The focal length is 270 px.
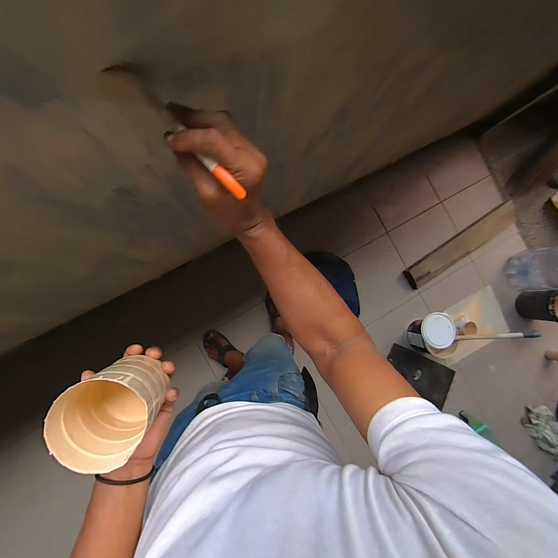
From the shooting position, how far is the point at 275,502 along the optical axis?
0.752 ft

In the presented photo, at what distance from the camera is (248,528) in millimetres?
217

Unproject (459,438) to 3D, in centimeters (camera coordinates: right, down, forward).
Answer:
(14.7, 13.0, 21.8)

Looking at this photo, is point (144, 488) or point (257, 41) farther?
point (144, 488)

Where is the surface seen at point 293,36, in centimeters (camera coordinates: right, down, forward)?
(1.7, -28.8, 31.9)

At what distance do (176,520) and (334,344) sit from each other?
26.0cm

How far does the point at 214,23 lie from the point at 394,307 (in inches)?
58.00

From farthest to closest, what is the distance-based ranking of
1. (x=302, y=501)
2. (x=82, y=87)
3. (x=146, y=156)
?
(x=146, y=156) → (x=82, y=87) → (x=302, y=501)

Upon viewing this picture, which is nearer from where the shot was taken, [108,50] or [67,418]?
[108,50]

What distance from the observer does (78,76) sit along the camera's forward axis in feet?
0.81

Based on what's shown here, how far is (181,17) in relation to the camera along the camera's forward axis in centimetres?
24.6

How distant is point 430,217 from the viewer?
1.53 meters

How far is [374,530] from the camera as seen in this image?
0.608 feet

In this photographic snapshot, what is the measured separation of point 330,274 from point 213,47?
117.9cm

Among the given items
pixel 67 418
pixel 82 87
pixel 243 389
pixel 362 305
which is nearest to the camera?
pixel 82 87

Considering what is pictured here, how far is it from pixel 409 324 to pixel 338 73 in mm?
1326

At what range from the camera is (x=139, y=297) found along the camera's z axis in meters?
1.29

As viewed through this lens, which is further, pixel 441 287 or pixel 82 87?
pixel 441 287

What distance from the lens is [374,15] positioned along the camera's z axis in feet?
1.18

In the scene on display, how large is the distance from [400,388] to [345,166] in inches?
37.11

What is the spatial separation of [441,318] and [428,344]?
14.5 cm

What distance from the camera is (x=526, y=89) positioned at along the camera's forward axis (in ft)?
3.81

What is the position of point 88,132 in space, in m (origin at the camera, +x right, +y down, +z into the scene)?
(-0.219, -0.169, 0.309)
